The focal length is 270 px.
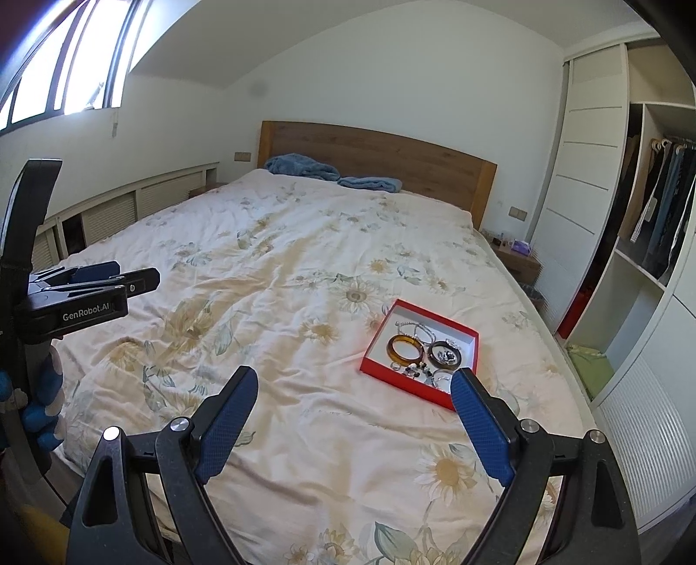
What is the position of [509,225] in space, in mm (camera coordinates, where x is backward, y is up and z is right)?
(-1941, 595, 1303)

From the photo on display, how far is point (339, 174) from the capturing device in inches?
74.55

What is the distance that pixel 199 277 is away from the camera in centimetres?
58.6

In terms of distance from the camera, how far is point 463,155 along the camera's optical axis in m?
1.691

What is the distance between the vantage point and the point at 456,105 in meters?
1.539

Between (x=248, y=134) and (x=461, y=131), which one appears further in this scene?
(x=248, y=134)

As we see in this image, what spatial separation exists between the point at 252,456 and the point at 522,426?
32.8 centimetres

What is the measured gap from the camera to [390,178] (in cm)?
172.3

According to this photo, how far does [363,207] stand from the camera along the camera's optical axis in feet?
4.531

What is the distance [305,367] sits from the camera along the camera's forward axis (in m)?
0.453

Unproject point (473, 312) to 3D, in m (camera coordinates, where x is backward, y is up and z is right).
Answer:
(-0.666, -0.044, 0.318)

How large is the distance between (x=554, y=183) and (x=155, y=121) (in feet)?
9.607

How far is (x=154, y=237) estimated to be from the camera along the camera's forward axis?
2.499 feet

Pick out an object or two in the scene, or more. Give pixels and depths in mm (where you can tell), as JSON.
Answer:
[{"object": "amber bangle", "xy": [406, 349]}, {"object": "shallow red tray", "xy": [473, 351], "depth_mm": 529}, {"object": "dark bangle", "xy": [446, 353]}]

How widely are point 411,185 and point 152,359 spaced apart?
1937 mm

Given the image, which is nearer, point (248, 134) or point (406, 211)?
point (406, 211)

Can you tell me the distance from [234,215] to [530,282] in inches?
78.52
